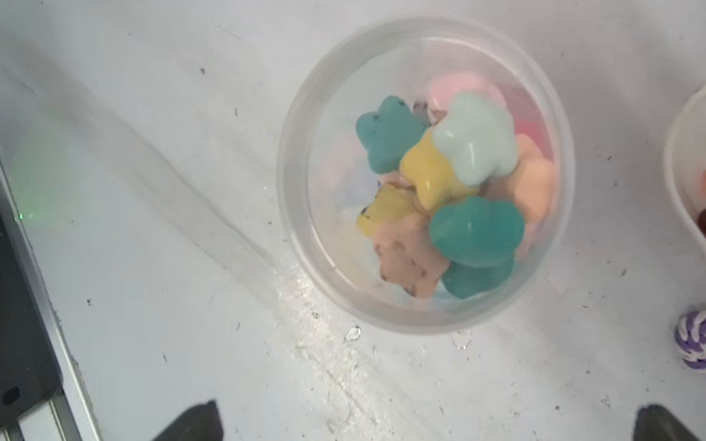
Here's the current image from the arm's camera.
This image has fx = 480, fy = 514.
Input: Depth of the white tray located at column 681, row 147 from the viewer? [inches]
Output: 7.1 in
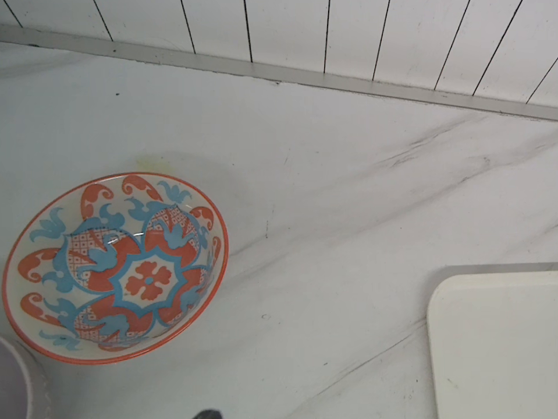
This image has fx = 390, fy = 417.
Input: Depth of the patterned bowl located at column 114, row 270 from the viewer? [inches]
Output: 13.1 in
